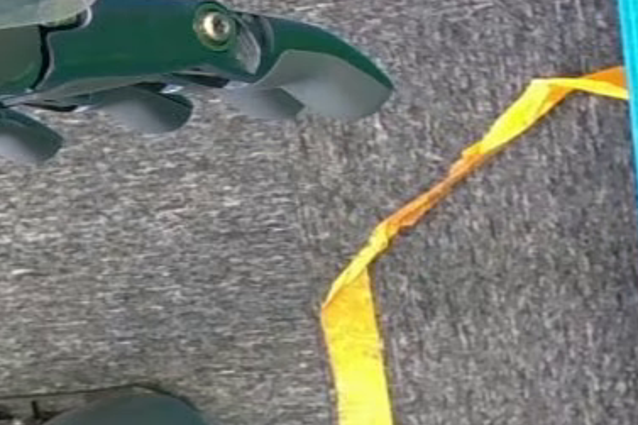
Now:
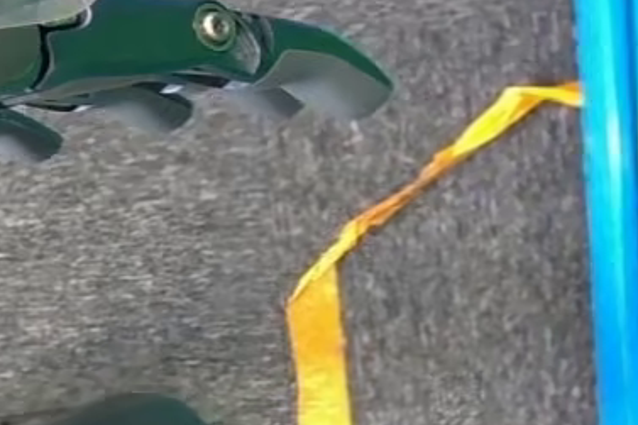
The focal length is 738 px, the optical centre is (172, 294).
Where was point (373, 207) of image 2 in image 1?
[402, 207]
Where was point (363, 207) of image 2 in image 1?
[391, 208]
